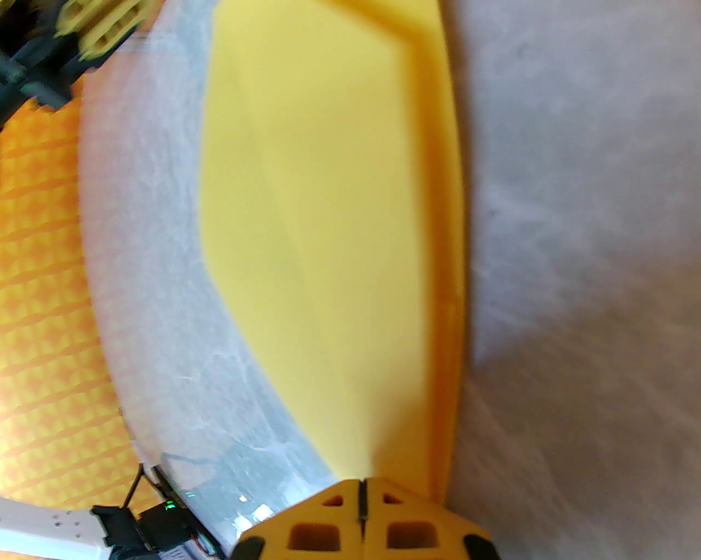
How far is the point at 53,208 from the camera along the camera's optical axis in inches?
17.45

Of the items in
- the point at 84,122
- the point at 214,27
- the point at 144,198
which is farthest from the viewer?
the point at 84,122

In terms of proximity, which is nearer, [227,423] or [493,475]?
[493,475]

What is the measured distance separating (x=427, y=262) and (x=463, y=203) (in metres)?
0.013

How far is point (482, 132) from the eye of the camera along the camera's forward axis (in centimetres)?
5.4

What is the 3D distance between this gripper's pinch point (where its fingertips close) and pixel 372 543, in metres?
0.029

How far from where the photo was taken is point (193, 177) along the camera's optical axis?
0.126 metres

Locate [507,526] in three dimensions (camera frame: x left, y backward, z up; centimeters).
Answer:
(-3.6, -6.8, -5.3)

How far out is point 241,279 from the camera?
0.374ft

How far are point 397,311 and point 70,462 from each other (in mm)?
766

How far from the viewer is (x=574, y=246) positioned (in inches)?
1.94

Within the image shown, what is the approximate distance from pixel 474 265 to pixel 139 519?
0.494m

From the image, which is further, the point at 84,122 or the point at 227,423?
the point at 84,122

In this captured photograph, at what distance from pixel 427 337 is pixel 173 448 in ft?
0.981

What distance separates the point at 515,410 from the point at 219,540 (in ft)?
1.215

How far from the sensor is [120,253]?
0.800 ft

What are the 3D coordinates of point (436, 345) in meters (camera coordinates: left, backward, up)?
(-0.015, -0.069, -0.008)

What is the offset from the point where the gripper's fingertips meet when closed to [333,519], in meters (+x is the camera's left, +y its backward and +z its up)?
(0.007, 0.022, 0.002)

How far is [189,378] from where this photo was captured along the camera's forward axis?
0.180 meters

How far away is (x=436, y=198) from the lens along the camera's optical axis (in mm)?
61

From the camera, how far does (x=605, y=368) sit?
49 millimetres

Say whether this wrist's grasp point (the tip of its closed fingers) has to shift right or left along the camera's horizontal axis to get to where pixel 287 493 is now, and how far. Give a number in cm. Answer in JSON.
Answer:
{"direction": "left", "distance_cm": 3.1}

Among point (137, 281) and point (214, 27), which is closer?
point (214, 27)

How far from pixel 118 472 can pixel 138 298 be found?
0.597 meters

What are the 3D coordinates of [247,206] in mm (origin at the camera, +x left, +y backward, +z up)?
(32, -102, 28)

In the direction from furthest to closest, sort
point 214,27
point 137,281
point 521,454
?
point 137,281, point 214,27, point 521,454

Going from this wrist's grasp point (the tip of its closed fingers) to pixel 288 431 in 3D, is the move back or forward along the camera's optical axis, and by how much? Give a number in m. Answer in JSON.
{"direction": "forward", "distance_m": 0.030}
